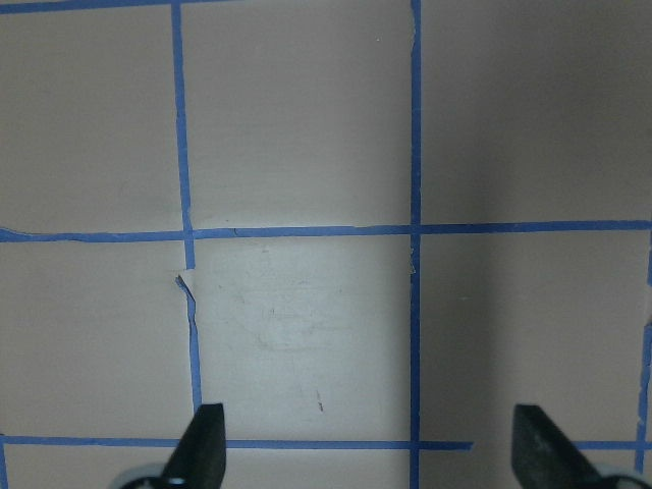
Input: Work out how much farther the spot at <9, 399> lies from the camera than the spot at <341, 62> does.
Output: 7.1cm
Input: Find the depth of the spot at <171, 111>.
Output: 48.6cm
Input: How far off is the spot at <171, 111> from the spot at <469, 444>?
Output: 47.7cm
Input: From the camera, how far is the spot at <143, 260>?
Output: 50.9cm
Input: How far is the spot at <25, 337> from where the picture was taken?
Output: 52.9cm
